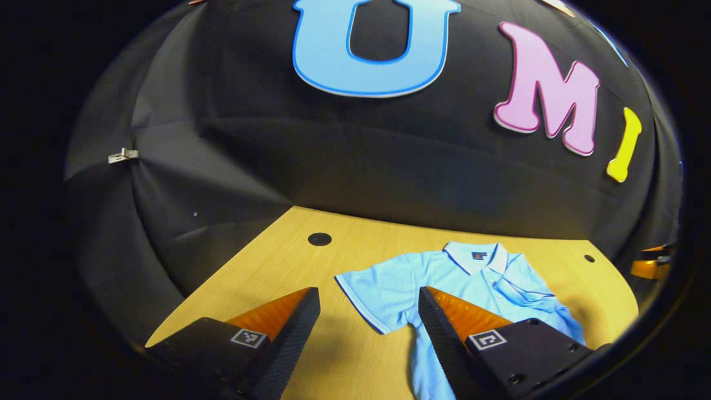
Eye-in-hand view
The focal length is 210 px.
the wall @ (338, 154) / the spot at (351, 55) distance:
23 centimetres
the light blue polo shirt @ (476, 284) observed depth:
32 centimetres
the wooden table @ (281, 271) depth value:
33 centimetres
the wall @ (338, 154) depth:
42 centimetres
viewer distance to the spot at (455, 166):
38 centimetres
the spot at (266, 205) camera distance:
53 centimetres
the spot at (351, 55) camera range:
29 centimetres
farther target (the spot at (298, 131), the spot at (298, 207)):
the spot at (298, 207)
